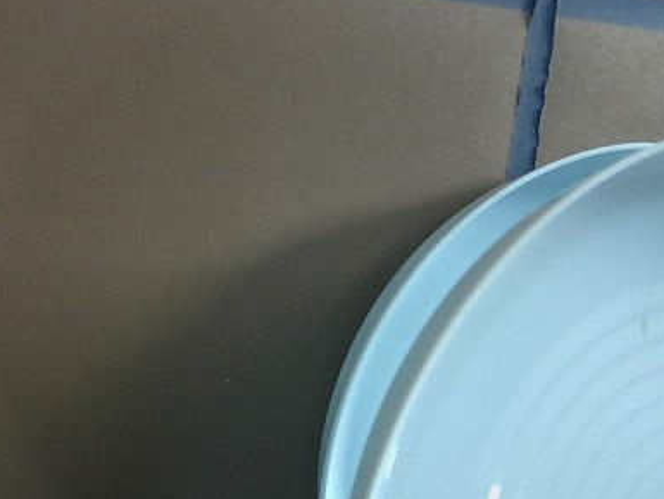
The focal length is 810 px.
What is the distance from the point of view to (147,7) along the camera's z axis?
7.02 inches

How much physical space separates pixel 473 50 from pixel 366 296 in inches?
2.76

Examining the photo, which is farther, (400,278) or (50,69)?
(400,278)

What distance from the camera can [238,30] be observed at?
188 millimetres

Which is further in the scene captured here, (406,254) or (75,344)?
(406,254)

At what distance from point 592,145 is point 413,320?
76mm

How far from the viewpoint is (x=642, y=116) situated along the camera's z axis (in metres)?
0.239

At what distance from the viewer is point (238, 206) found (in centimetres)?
19.7

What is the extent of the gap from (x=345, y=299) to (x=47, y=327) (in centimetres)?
7.5

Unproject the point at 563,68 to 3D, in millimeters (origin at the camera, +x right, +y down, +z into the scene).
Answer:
(63, -50, 225)

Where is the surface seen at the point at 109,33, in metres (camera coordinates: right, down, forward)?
(-0.050, -0.048, 0.176)

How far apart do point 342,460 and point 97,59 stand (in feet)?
0.382

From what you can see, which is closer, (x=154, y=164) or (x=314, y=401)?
(x=154, y=164)

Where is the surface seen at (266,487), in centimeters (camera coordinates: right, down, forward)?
(-1.7, 6.2, 21.5)

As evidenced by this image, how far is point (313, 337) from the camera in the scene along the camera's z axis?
0.694 ft

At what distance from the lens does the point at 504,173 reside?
0.224 m

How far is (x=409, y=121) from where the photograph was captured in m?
0.210

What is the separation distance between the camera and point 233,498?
0.695ft

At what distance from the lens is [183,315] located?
0.197 metres

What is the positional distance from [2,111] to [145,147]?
3.2cm

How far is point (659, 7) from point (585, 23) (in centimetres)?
2.6
